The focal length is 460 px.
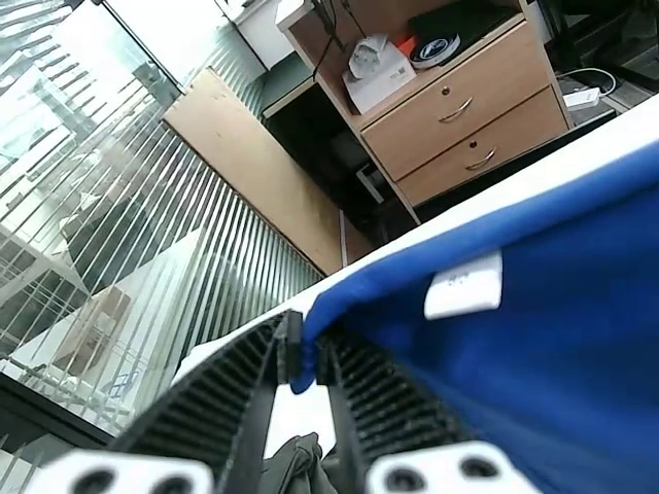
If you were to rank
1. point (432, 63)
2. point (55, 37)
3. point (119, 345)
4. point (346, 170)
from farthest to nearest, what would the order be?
point (346, 170), point (432, 63), point (55, 37), point (119, 345)

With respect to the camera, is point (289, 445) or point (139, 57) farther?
point (139, 57)

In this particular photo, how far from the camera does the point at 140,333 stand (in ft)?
3.04

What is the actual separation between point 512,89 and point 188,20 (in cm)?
133.1

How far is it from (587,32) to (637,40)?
24.1 centimetres

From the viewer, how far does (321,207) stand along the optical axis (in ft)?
6.85

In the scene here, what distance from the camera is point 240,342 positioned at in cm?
11.2

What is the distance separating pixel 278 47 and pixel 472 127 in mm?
1369

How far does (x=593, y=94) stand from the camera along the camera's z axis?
67.55 inches

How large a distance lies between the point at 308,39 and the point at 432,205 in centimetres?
80.2

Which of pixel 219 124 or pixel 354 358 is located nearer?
pixel 354 358

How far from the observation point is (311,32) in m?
1.76

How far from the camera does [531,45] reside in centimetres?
148.1

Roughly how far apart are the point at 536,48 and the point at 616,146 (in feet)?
3.75

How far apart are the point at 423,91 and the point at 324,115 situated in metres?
0.70

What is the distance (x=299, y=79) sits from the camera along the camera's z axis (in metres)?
1.99

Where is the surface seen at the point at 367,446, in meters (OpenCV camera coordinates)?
(0.007, 0.035, 0.082)

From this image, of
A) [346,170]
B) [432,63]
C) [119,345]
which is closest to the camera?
[119,345]

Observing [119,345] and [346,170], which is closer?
[119,345]

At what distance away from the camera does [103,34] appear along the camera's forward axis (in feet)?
4.45

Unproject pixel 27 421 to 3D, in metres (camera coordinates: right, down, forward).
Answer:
(-0.389, 0.225, 0.599)

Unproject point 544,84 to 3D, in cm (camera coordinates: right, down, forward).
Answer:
(71.5, -53.8, 155.5)

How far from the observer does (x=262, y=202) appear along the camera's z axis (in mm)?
1625
